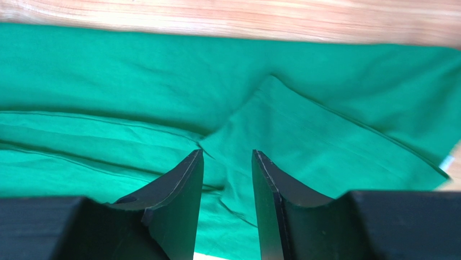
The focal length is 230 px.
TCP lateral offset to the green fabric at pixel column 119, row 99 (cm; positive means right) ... -10.5
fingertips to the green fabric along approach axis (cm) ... 8.2
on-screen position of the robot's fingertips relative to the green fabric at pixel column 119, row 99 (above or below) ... below
